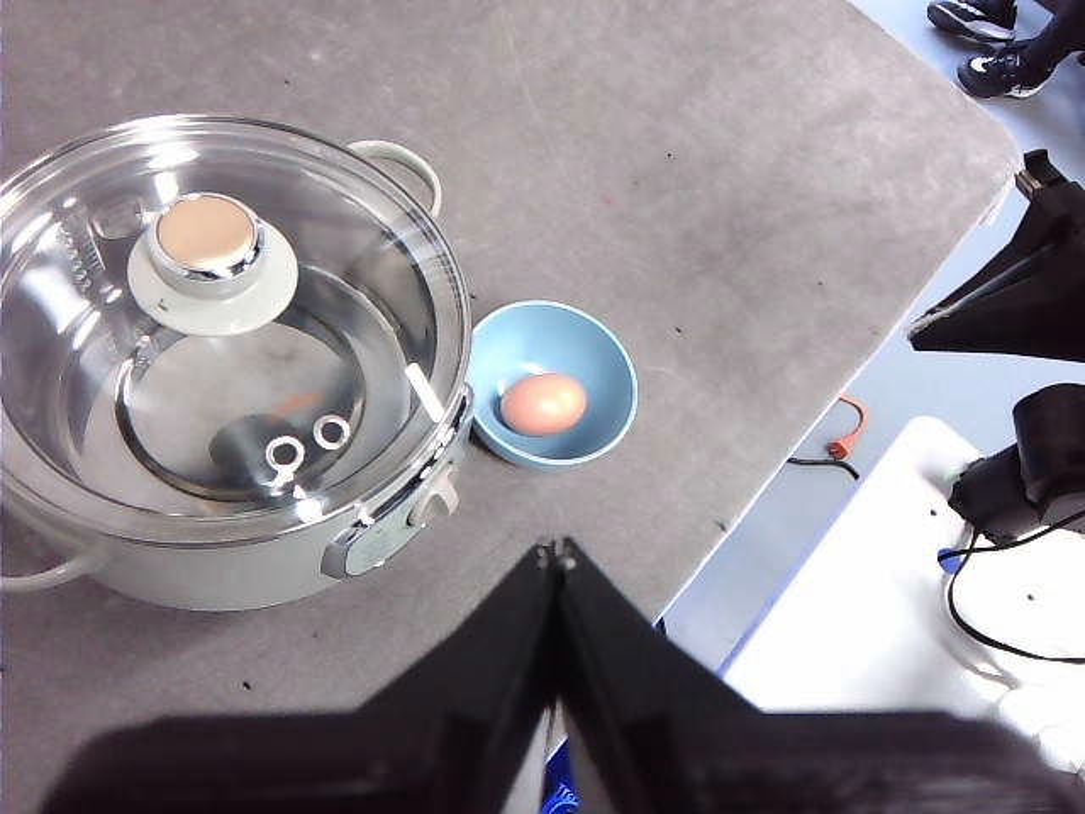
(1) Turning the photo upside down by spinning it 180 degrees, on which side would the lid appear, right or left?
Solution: right
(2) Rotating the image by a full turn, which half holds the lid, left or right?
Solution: left
